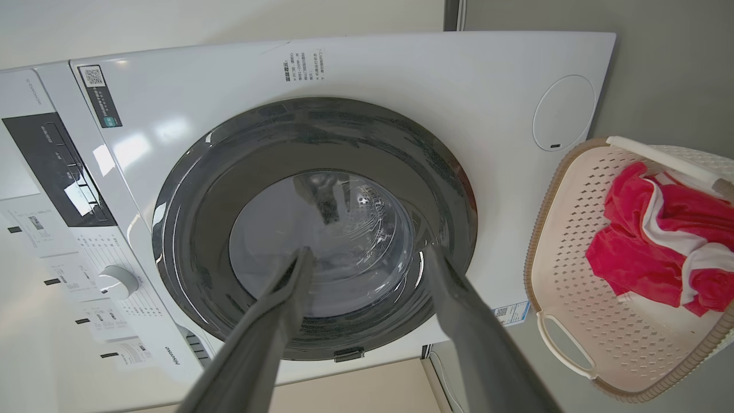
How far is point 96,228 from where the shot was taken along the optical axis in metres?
0.455

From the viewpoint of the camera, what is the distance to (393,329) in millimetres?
614

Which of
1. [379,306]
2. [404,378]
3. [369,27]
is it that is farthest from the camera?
[404,378]

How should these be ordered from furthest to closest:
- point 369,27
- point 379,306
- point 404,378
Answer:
point 404,378 > point 369,27 > point 379,306

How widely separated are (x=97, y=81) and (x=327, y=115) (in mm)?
295

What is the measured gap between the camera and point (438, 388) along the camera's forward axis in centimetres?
150.4

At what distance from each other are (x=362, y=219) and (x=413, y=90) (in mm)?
230

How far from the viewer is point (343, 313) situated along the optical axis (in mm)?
597

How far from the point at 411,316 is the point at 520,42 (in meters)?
0.517

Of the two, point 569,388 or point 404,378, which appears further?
point 404,378

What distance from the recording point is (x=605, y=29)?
1.425 ft

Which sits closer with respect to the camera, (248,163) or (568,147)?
(248,163)

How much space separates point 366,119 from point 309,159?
0.313ft

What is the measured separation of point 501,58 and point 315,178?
32.9 centimetres

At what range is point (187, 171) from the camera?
1.215 ft

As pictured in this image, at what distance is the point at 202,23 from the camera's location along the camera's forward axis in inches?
27.89

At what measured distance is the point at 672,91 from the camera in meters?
0.361

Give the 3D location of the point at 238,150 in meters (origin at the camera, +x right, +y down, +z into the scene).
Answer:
(-0.173, -0.104, 0.373)

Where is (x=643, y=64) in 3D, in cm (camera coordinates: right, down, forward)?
(40.6, -24.2, 39.1)

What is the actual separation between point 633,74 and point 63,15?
1.196 metres

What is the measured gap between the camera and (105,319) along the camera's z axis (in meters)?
0.584

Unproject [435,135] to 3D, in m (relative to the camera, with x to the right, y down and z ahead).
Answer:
(0.105, -0.145, 0.436)

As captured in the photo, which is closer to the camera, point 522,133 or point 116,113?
point 116,113
